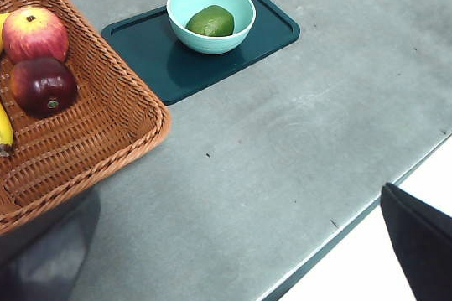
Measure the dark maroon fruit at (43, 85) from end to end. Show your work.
Actual size ~ 6.1 cm
Opposite edges: (33, 59), (54, 113)
Size in the image = sqrt((54 - 33)**2 + (113 - 59)**2) = 58 px
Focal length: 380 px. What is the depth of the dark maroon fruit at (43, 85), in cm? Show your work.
Distance = focal length * actual size / size in the image = 380 * 6.1 / 58 = 40.0 cm
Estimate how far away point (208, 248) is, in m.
0.38
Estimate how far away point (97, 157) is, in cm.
41.3
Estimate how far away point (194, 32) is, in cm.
52.0
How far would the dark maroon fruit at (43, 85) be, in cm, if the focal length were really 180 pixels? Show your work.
Distance = focal length * actual size / size in the image = 180 * 6.1 / 58 = 18.9 cm
